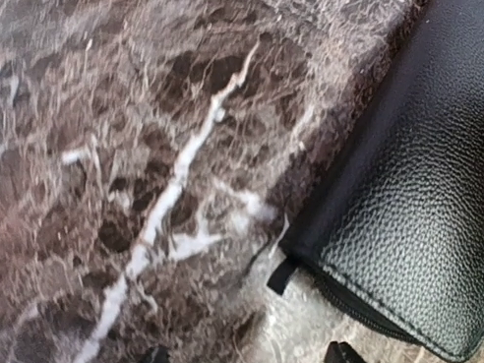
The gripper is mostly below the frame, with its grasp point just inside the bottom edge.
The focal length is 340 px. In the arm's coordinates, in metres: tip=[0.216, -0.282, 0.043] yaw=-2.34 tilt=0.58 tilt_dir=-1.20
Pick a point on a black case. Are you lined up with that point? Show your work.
Black case: pixel (408, 235)
Spot straight below the gripper: (227, 329)
Offset right in the picture ≈ 0.060 m
Offset up in the picture ≈ 0.036 m
Picture right, in the arm's axes = (cos(yaw), sin(yaw)) = (cos(-2.34), sin(-2.34)) = (-0.696, -0.718)
Picture up, in the arm's axes = (-sin(yaw), cos(yaw)) = (0.718, -0.696)
Move = offset right × picture right + offset up × picture up = 0.060 × (-0.696, -0.718) + 0.036 × (0.718, -0.696) = (-0.016, -0.068) m
New position = tip + move = (0.216, -0.282) + (-0.016, -0.068) = (0.200, -0.350) m
Distance to move = √((-0.016)² + (-0.068)²) = 0.070 m
Lined up (within 0.02 m)? 0.070 ≥ 0.02, so no
